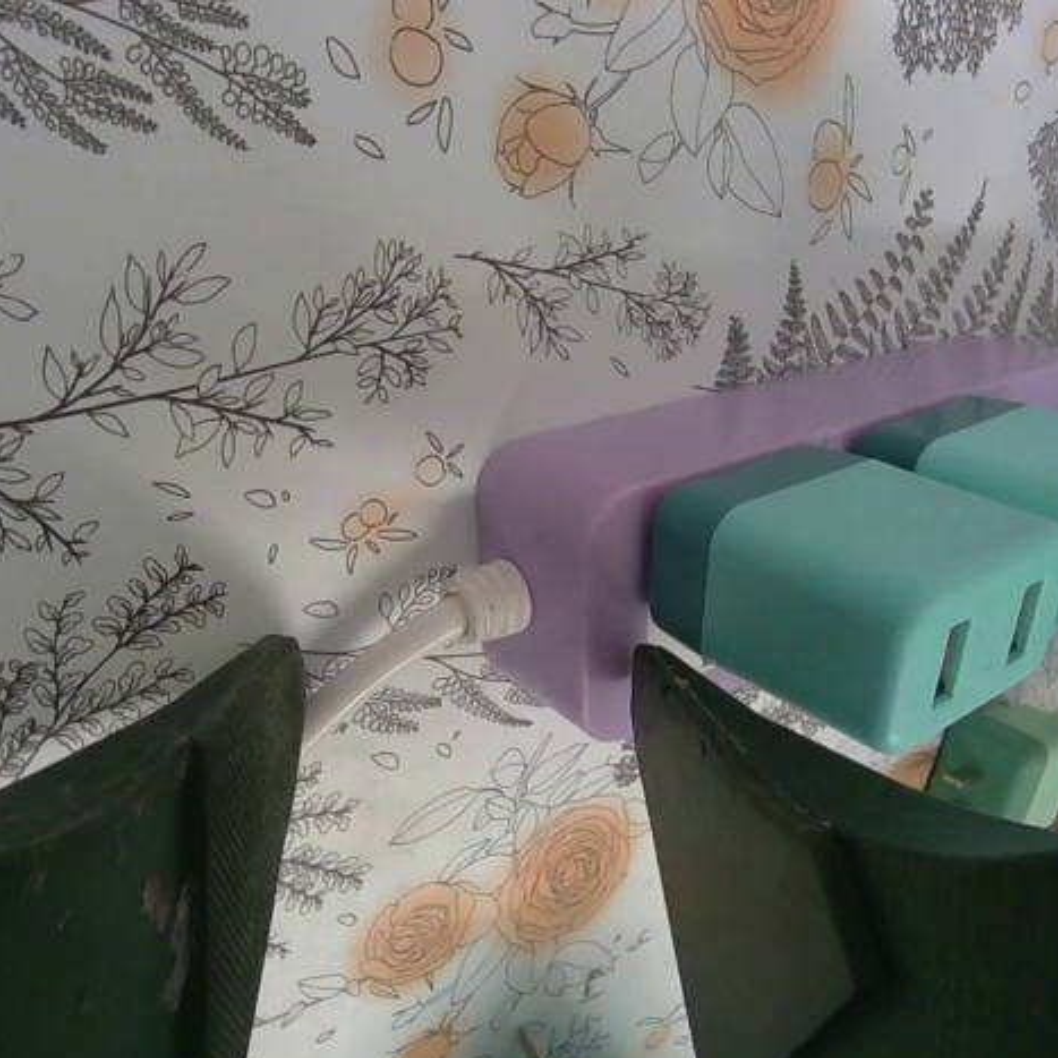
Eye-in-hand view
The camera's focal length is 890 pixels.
Query: how wide the teal socket at pixel [859, 587] is?
a) 0.09 meters b) 0.13 meters c) 0.06 meters d) 0.04 meters
Result: c)
Query: Give me the range from the camera to the teal socket at pixel [859, 587].
a) 0.11 meters b) 0.21 meters c) 0.06 meters
Result: a)
